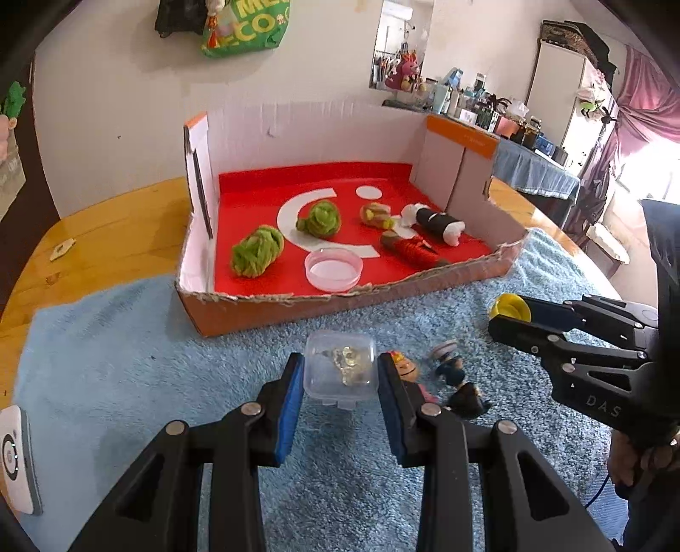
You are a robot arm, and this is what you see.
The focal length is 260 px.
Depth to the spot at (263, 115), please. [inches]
About 9.4 inches

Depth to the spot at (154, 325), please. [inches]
About 6.2 inches

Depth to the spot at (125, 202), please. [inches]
About 11.4 inches

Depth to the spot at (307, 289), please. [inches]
About 7.6 inches

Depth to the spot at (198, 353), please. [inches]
About 5.9 inches

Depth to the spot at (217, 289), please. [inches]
About 7.3 inches

